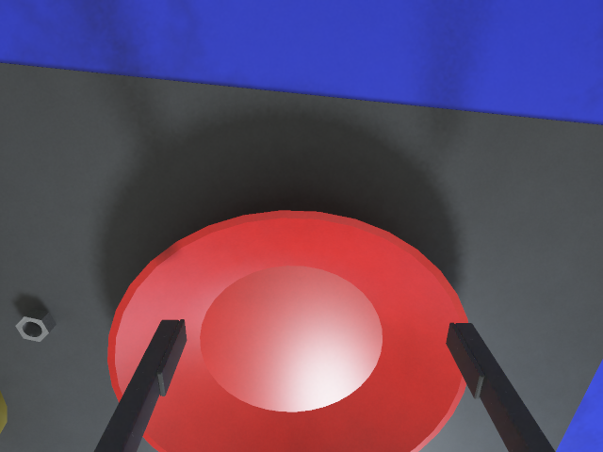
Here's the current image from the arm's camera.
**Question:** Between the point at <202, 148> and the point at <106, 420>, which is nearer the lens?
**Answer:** the point at <202, 148>

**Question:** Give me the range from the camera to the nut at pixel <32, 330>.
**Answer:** 19.0 centimetres

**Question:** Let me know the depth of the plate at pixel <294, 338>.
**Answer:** 19.5 centimetres

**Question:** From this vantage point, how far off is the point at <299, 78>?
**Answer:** 15.2 centimetres

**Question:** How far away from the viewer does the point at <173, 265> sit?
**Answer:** 15.7 centimetres

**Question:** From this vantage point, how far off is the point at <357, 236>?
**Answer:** 15.4 centimetres

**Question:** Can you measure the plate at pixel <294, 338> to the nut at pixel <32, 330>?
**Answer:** 12.3 centimetres

